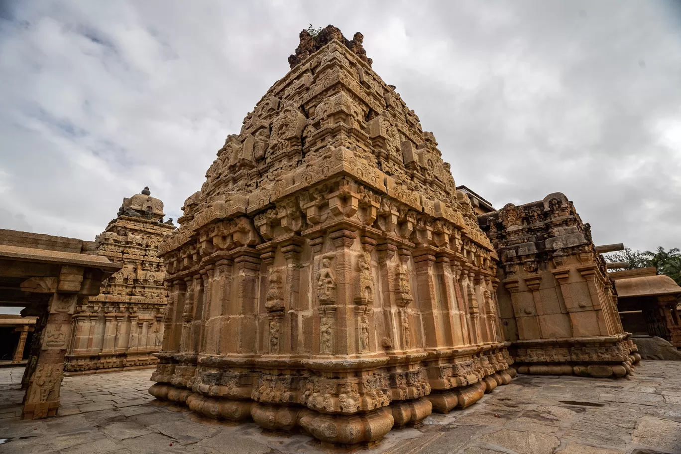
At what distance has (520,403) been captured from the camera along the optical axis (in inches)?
237

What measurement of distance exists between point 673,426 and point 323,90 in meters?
7.76

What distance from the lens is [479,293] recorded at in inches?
349

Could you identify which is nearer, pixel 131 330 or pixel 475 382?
pixel 475 382

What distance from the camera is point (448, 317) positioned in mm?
6496

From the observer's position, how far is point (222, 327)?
592 cm

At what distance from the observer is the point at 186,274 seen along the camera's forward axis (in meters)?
8.07

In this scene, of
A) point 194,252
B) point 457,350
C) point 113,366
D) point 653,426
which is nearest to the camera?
point 653,426

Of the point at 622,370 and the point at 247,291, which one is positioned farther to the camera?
the point at 622,370

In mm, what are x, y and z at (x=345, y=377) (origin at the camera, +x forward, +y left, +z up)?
(4301, -68, -1946)

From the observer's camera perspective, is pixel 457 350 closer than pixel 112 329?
Yes

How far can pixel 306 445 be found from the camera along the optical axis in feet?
13.8

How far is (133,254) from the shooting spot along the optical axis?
17422mm

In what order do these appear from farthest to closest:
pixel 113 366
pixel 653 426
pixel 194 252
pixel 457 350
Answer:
1. pixel 113 366
2. pixel 194 252
3. pixel 457 350
4. pixel 653 426

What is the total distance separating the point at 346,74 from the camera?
23.2ft

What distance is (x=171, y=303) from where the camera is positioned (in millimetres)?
8586

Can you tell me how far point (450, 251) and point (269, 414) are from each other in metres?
4.60

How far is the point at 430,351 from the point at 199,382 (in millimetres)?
4150

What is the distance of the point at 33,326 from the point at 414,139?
2804 cm

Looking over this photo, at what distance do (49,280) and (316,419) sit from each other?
586cm

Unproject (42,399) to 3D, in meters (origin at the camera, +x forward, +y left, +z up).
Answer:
(6.05, 5.45, -3.14)

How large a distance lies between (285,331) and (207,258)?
258 cm

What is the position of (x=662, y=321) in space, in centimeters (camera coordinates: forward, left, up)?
(1689, -1644, -480)
